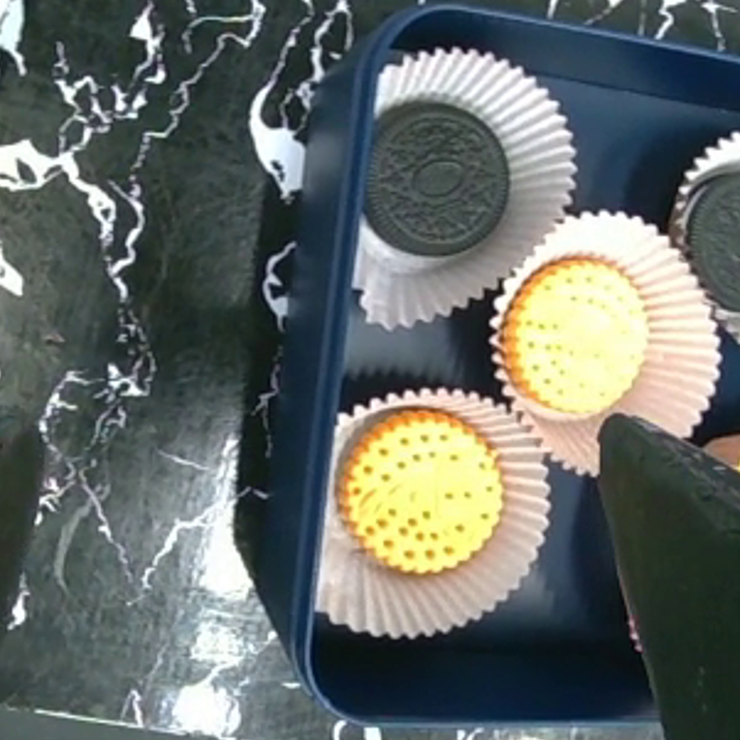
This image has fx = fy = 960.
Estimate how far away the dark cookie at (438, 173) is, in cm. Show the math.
Real size: about 4.5 cm
Endpoints: (430, 257), (445, 105)
Apparent size = sqrt((445 - 430)^2 + (257 - 105)^2) = 153 px
Depth = focal length * real size / apparent size = 960 * 4.5 / 153 = 28.2 cm
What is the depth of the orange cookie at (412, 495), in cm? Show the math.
Real size: about 4.8 cm
Endpoints: (348, 527), (493, 455)
Apparent size = sqrt((493 - 348)^2 + (527 - 455)^2) = 162 px
Depth = focal length * real size / apparent size = 960 * 4.8 / 162 = 28.4 cm
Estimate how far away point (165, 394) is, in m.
0.28
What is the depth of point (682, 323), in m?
0.30
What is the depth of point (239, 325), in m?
0.28
